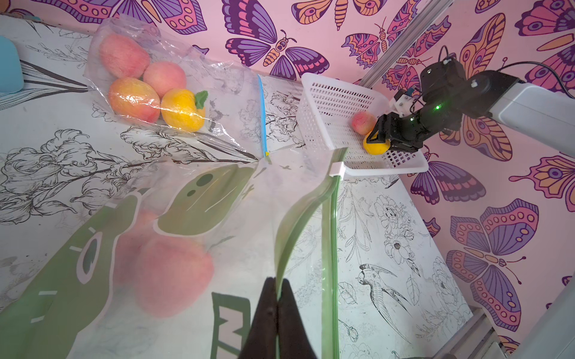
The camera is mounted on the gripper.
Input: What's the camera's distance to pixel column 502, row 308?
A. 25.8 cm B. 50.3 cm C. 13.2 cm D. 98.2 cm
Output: B
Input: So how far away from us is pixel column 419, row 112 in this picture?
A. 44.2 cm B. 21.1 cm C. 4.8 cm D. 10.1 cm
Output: A
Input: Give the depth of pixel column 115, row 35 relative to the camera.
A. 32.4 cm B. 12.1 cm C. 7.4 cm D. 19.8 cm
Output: A
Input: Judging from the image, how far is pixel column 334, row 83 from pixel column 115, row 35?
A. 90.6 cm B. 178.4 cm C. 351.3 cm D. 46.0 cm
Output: D
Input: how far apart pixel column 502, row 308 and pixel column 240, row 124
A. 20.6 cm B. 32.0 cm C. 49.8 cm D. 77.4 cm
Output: D
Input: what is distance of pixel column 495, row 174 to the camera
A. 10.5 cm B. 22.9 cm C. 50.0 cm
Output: C
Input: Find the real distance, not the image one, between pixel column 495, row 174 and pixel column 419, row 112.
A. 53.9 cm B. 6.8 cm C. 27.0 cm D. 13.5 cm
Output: C
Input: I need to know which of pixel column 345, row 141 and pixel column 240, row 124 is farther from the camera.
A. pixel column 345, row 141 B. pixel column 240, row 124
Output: A
